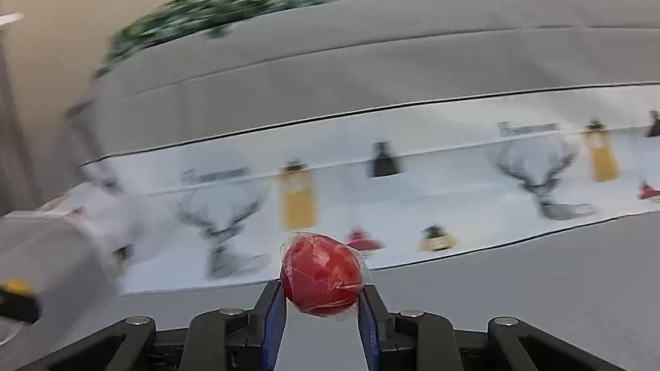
How far should the jaws open to grab the red fruit at (321, 278), in inches?
1.0 inches
